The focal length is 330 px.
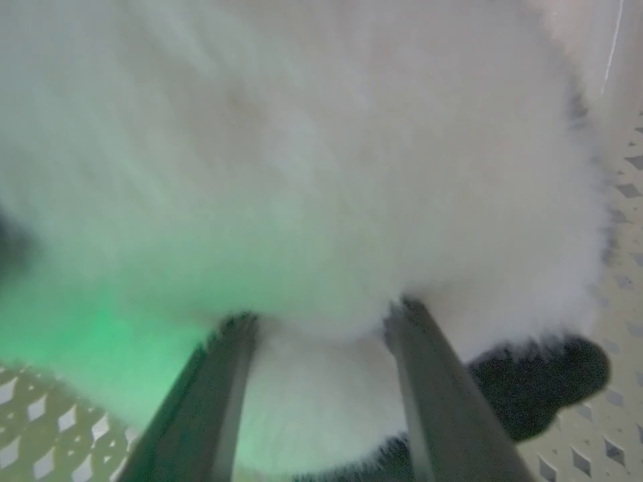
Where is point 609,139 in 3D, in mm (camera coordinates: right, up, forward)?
(118, 42, 129)

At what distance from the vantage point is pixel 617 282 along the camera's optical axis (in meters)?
0.130

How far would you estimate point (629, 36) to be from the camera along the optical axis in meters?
0.114

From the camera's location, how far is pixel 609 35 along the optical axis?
0.115 m

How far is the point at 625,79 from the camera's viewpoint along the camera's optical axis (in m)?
0.120

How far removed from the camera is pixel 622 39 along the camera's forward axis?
0.115 metres

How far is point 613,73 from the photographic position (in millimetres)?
121

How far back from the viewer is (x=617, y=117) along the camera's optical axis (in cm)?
12.5

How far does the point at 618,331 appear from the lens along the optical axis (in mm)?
127

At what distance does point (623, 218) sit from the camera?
0.129 meters
